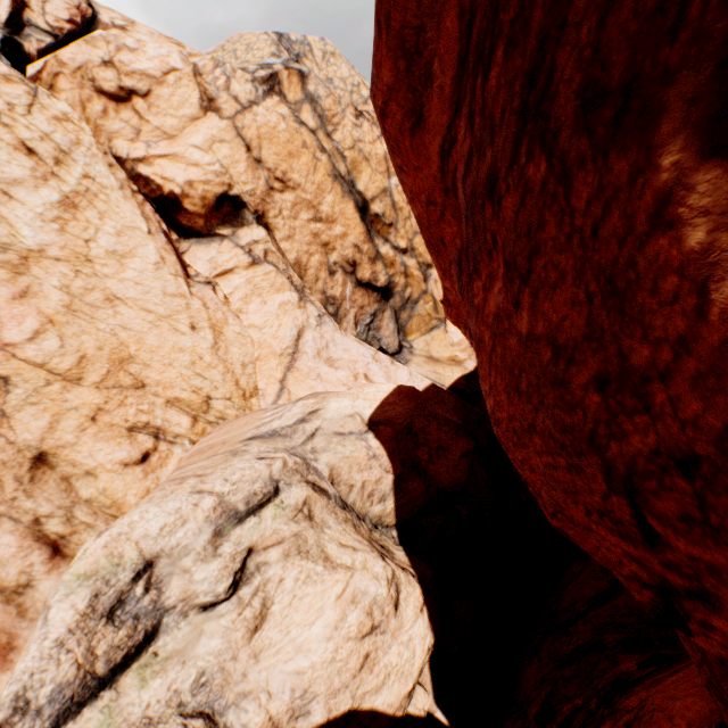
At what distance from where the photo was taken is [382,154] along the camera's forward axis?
2298 centimetres

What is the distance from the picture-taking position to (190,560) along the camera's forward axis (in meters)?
6.28

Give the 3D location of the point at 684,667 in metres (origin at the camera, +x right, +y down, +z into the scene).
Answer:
(5.33, 5.05, 6.06)

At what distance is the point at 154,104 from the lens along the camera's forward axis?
17031 millimetres

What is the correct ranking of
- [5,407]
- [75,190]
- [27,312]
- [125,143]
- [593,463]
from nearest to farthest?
[593,463] < [5,407] < [27,312] < [75,190] < [125,143]

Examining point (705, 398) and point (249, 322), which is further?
point (249, 322)

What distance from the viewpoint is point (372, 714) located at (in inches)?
260

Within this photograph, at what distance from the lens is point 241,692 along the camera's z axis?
19.4ft

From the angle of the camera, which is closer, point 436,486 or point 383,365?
point 436,486

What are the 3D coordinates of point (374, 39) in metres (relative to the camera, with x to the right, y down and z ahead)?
(0.09, -2.75, 3.08)

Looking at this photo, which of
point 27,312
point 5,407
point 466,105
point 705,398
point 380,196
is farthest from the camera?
point 380,196

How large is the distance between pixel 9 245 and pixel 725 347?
15577 millimetres

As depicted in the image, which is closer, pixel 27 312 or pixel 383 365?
pixel 27 312

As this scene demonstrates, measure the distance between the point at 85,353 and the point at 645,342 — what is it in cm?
1271

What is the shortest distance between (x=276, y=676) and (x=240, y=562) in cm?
189

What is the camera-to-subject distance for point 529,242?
220 centimetres

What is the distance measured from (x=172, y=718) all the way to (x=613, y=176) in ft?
26.0

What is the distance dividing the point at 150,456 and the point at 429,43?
10.8m

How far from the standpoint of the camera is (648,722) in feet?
18.4

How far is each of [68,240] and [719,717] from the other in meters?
18.7

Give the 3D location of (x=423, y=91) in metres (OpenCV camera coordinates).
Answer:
(0.49, -2.23, 2.98)

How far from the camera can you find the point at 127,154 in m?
16.2

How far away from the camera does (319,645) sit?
6.23m
